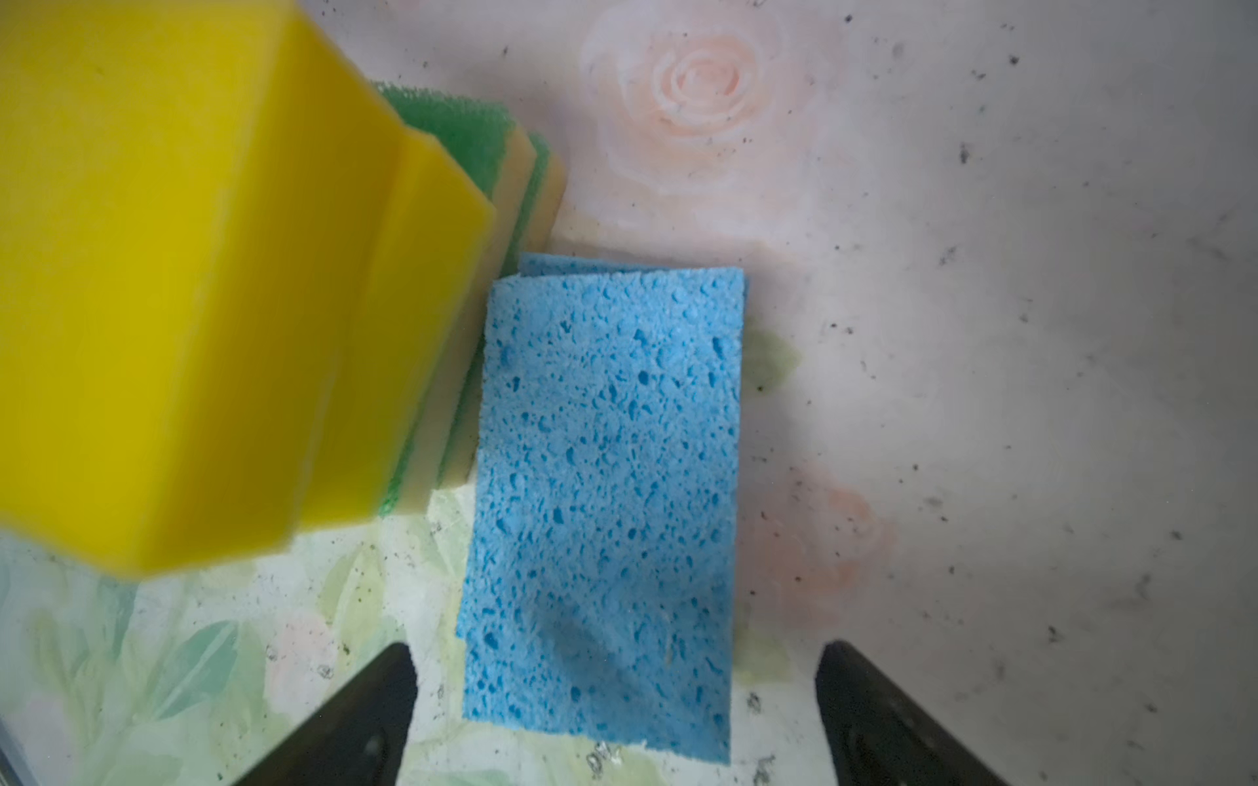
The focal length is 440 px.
Pick the nearer of the yellow sponge seen at (203, 145) and the blue sponge seen at (596, 612). The yellow sponge
Check whether the blue sponge seen at (596, 612) measures more than 5 cm from side to side. Reply YES or NO. YES
